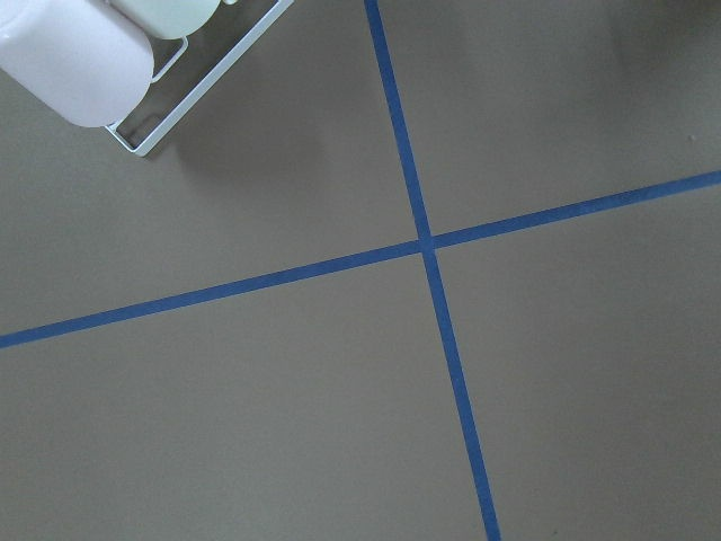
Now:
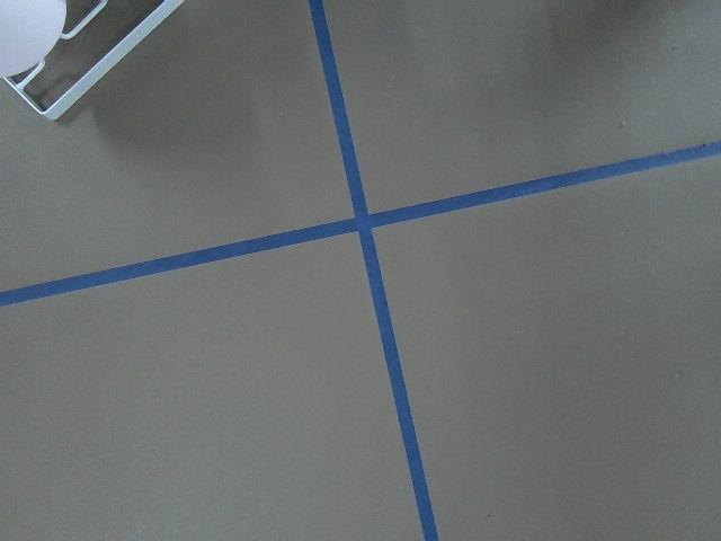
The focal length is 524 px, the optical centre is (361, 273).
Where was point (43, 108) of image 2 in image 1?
[133, 147]
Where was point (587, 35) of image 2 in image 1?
[652, 50]
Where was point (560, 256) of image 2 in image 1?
[626, 274]
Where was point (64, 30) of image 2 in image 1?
[152, 75]
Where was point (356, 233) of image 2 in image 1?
[419, 255]
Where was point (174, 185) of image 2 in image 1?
[249, 212]
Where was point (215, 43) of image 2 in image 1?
[285, 78]
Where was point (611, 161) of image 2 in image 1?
[679, 177]
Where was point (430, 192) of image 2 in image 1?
[492, 212]
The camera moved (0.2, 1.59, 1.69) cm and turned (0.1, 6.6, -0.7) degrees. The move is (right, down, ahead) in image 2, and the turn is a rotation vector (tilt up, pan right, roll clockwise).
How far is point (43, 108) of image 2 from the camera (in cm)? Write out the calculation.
Same point in image 1: (133, 147)
Lens distortion: small
Without the rotation = (133, 147) rotated by (-0.1, -6.6, 0.7) degrees = (59, 137)
Shift in y = 137 − 108 = 29 px
Pixels from centre = 137 − 273 = -136 px
Depth = (focal length × move down − pixels from centre × move ahead) ÷ shift = (524 × 1.59 − (-136) × 1.69) ÷ 29 = (833.16 − (-229.84)) ÷ 29 = 1063 ÷ 29 = 36.7 cm
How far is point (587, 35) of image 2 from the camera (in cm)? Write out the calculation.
Same point in image 1: (652, 50)
Lens distortion: small
Without the rotation = (652, 50) rotated by (-0.1, -6.6, 0.7) degrees = (580, 66)
Shift in y = 66 − 35 = 31 px
Pixels from centre = 66 − 273 = -207 px
Depth = (focal length × move down − pixels from centre × move ahead) ÷ shift = (524 × 1.59 − (-207) × 1.69) ÷ 31 = (833.16 − (-349.83)) ÷ 31 = 1182.99 ÷ 31 = 38.2 cm
